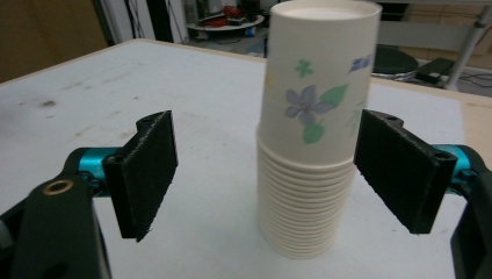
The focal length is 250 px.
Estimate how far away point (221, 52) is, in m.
0.63
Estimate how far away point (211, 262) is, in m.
0.21
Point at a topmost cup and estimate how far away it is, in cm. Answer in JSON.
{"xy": [323, 30], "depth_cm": 11.0}
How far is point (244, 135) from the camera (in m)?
0.35
